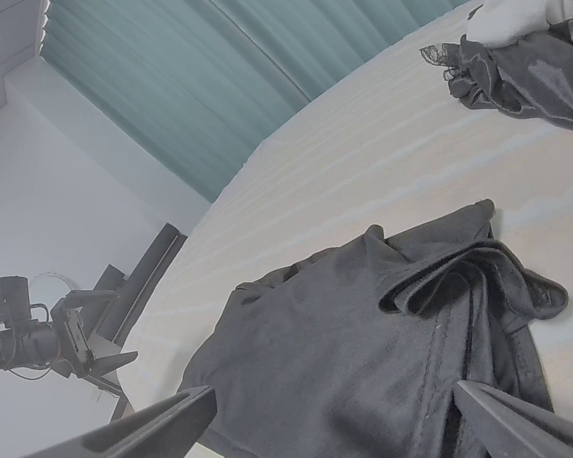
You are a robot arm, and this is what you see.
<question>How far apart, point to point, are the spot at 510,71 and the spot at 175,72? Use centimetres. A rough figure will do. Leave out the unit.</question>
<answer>212</answer>
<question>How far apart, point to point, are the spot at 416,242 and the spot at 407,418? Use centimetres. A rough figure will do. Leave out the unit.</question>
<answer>11</answer>
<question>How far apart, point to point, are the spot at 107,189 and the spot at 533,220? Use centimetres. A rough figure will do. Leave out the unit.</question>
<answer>282</answer>
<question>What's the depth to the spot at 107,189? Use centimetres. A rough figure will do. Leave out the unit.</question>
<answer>223</answer>
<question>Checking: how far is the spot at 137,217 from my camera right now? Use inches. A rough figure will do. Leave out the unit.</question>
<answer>92</answer>
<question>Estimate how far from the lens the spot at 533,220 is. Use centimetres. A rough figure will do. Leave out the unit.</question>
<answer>11</answer>
